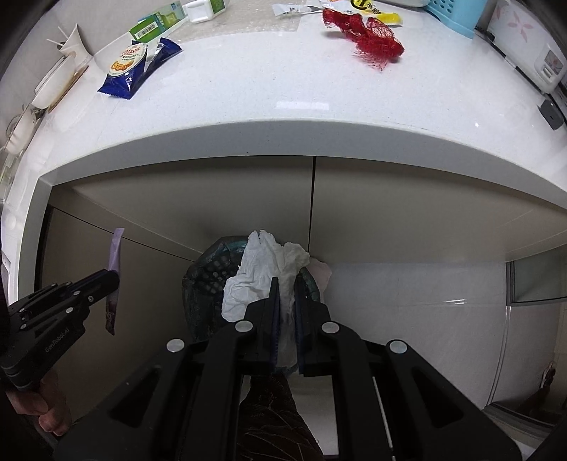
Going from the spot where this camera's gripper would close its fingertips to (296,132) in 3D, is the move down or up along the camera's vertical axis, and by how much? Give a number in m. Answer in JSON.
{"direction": "up", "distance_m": 0.098}

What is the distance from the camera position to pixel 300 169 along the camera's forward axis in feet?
0.68

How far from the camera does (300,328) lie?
0.248 ft

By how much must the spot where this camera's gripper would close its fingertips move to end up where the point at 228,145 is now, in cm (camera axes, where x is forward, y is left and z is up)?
(1.4, 4.4, 9.7)

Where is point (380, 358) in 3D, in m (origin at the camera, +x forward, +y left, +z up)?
(0.063, -0.032, -0.045)

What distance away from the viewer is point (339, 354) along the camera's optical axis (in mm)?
61

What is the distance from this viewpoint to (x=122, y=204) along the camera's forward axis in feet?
1.05

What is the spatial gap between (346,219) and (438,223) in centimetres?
16.1

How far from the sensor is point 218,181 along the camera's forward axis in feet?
0.78

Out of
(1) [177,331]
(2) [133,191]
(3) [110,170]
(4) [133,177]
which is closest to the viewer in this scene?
(3) [110,170]

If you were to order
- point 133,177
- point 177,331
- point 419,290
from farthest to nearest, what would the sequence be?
point 419,290 → point 177,331 → point 133,177

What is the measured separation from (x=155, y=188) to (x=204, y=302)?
0.27m

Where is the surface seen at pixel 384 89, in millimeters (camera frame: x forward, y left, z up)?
(121, -68, 101)

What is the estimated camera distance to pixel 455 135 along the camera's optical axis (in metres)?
0.11

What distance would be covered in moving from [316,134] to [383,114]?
1.81 inches

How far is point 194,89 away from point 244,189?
0.14m

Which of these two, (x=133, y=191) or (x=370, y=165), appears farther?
(x=133, y=191)

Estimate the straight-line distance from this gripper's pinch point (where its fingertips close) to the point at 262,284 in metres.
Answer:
0.02

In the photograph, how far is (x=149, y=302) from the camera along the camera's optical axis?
20.26 inches

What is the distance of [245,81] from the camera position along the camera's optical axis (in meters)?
0.13

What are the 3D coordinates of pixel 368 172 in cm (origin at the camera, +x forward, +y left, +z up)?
(19.4, -7.6, 5.6)

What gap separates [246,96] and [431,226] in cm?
34.2

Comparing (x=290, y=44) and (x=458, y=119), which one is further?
(x=290, y=44)

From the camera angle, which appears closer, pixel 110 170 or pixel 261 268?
pixel 261 268

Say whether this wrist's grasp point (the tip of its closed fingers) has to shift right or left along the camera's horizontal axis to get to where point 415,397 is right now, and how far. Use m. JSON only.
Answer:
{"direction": "right", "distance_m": 0.033}

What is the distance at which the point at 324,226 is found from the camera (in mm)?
378

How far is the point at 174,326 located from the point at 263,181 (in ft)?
2.23
